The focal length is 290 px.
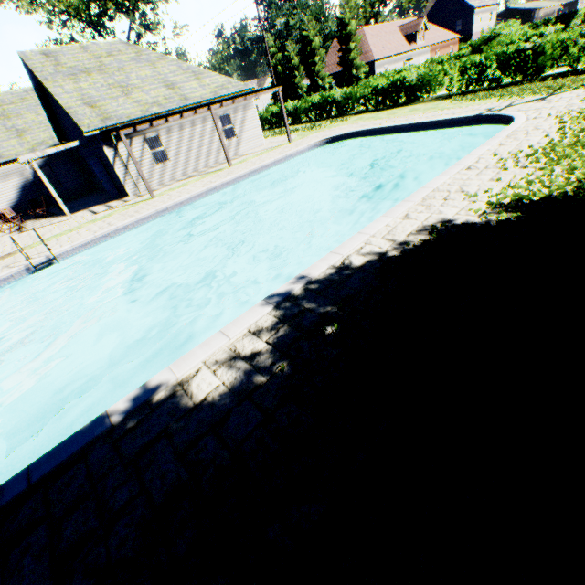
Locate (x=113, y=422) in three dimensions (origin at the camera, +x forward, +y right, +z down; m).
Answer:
(3.37, -2.06, 1.50)

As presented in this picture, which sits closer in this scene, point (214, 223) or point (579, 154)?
point (579, 154)

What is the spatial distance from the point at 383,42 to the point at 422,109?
120 feet

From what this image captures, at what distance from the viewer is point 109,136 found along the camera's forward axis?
50.2ft

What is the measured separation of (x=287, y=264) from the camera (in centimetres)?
1091

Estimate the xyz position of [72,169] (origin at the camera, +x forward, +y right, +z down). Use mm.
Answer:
(22375, -16816, -9404)

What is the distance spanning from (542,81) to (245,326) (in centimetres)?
2035

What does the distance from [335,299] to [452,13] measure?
7823 centimetres

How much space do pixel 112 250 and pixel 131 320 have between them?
12.2ft

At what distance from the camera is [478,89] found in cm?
1797

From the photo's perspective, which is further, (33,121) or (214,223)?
(33,121)

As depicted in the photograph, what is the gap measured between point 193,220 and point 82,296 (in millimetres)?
5429

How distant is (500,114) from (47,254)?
17569 mm

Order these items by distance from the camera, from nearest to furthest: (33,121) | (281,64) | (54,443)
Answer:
1. (54,443)
2. (33,121)
3. (281,64)

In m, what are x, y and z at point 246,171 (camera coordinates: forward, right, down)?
(14.46, -2.28, -5.99)

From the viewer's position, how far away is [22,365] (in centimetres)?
778

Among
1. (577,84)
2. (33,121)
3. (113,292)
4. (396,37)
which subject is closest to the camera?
(113,292)

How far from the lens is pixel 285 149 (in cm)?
1728

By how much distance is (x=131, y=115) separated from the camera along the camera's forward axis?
618 inches

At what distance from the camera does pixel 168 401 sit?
3484 millimetres

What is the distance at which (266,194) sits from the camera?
51.4 feet

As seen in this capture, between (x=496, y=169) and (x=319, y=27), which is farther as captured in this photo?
(x=319, y=27)

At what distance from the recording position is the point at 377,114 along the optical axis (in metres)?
20.0
